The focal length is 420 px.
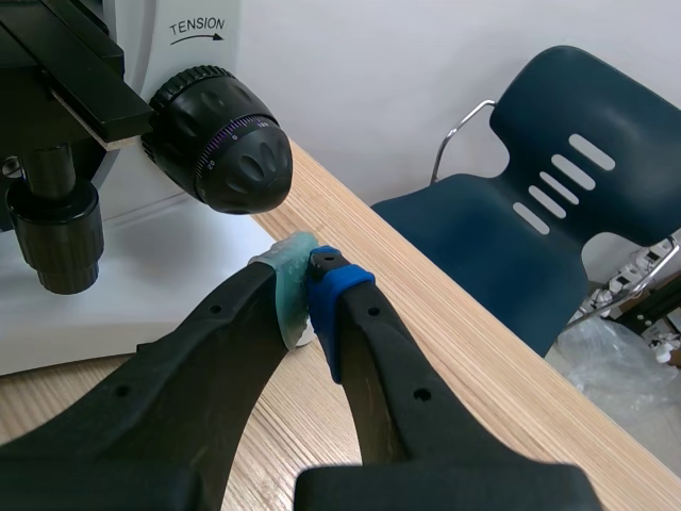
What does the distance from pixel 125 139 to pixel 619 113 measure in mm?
967

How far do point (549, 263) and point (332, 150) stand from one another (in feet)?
2.104

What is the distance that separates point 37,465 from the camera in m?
0.048

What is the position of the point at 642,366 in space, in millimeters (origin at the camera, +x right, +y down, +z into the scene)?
(1000, 384, 1392)

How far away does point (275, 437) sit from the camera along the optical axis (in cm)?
23.7

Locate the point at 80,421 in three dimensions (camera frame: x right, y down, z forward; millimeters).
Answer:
(-38, 24, 58)

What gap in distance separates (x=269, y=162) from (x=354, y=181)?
3.598ft

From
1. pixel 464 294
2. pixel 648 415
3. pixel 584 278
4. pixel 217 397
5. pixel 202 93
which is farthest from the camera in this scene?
pixel 648 415

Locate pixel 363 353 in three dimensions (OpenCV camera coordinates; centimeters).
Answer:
(0.3, 2.0, 8.3)

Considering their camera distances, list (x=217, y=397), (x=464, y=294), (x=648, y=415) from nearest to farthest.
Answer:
(x=217, y=397)
(x=464, y=294)
(x=648, y=415)

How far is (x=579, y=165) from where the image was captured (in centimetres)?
90.5

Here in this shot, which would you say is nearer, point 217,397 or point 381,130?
point 217,397

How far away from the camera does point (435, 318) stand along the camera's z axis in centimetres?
33.9

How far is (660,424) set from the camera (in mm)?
1318

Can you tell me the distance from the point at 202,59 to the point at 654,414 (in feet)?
5.511

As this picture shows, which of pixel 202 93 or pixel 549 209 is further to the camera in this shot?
pixel 549 209

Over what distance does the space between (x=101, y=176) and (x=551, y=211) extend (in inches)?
41.13

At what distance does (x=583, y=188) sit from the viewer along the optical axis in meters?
0.923

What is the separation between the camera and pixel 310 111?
1092 mm

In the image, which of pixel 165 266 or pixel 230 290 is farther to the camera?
pixel 165 266

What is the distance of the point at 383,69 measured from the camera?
3.298ft

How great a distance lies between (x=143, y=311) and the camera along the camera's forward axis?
0.206 m

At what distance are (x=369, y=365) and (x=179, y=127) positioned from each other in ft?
0.455
